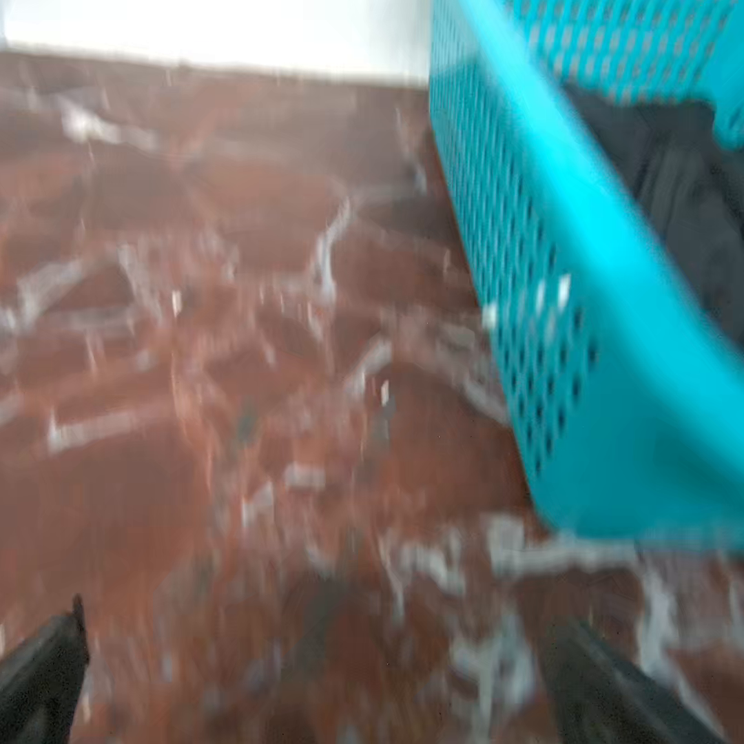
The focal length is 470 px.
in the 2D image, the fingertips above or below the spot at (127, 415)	Below
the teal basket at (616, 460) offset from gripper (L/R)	Right: 7.4 centimetres
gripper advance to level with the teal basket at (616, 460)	2.7 centimetres
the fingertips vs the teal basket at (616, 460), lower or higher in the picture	Lower
